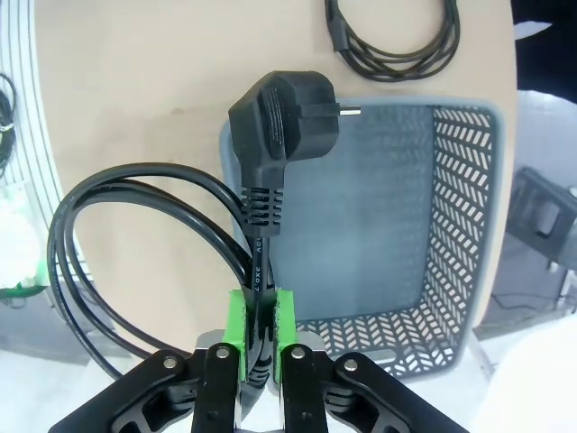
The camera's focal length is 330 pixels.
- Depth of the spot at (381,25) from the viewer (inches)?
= 11.4
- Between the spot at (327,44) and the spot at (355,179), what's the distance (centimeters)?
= 15.4
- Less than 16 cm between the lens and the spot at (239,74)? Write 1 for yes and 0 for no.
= 0
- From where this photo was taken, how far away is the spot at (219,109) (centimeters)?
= 34.9
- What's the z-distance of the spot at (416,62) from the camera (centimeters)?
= 30.0
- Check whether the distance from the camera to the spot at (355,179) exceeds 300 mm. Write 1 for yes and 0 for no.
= 1
